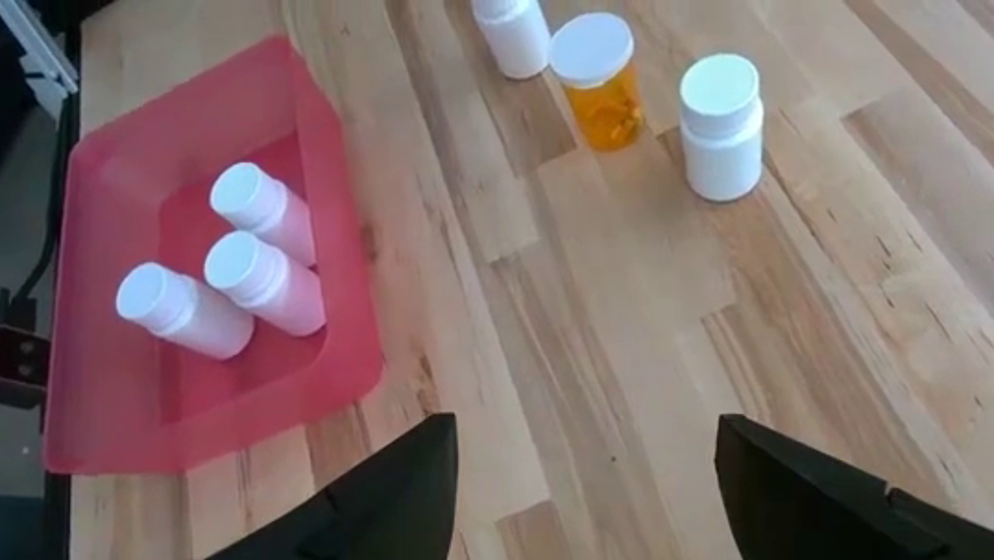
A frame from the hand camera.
### Cutting a strip off one side of this photo to lose the white cap located at (592, 48) but keep the white bottle located at (169, 304), which side should I cut, right or left?
right

### Suppose a toy car drives from the white bottle located at (169, 304) straight to the photo's left side. Does it have to cross the middle of the photo?
no

### If the screen darkens row by row starting at the top, which of the white bottle located at (169, 304) or the white cap located at (592, 48) goes dark first?
the white cap

